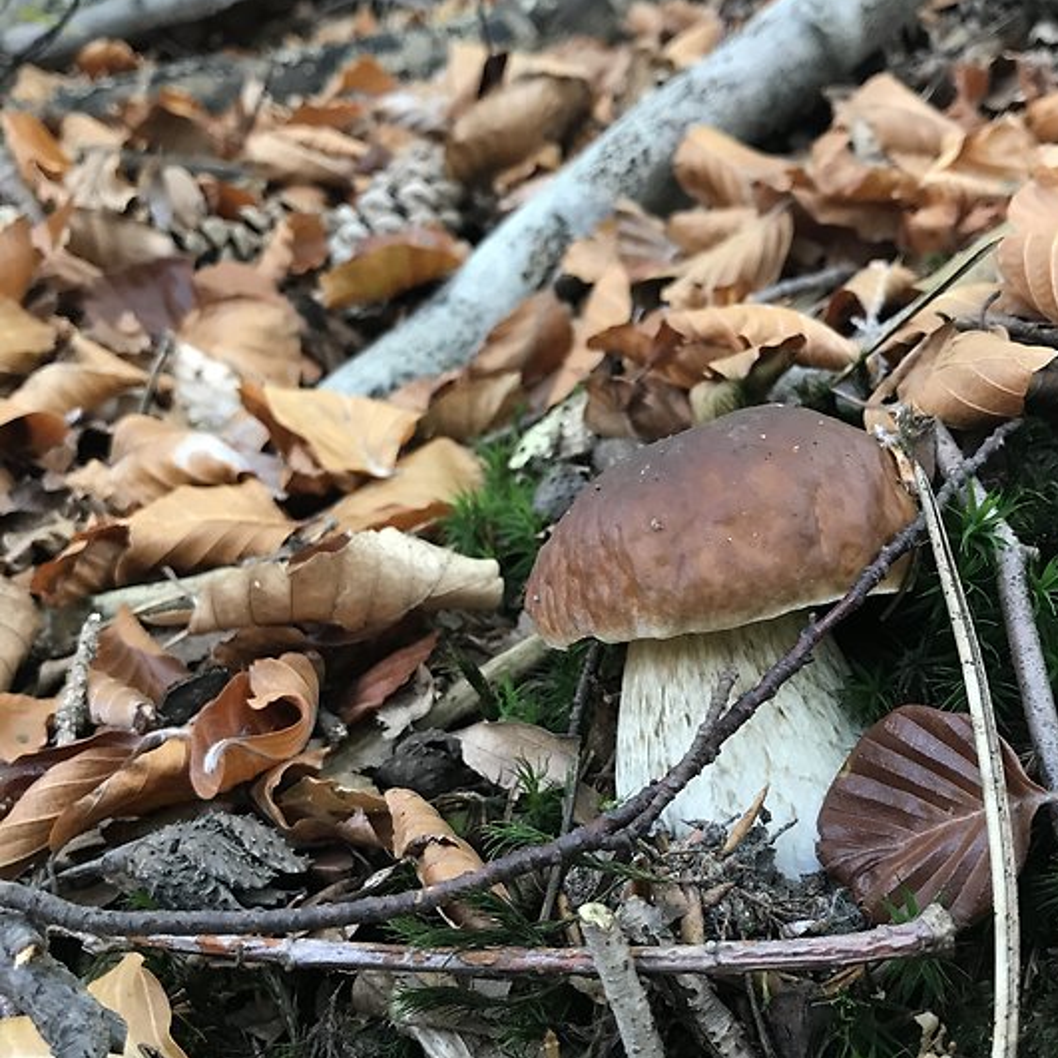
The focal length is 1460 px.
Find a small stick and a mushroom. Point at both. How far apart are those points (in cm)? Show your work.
Small stick: pixel (1027, 666), depth ≈ 34.9 cm
Mushroom: pixel (726, 602), depth ≈ 33.5 cm
Difference across the image ≈ 7.5 cm
Depth difference = 34.9 − 33.5 = 1.4 cm
Distance = √(difference across the image² + depth difference²) = √(7.5² + 1.4²) = 7.6 cm
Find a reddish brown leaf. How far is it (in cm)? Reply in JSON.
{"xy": [919, 815], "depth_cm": 33.2}
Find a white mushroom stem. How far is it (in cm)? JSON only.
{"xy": [752, 752], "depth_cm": 36.8}
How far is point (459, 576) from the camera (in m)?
0.438
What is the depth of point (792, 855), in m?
0.359
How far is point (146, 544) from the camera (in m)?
0.477
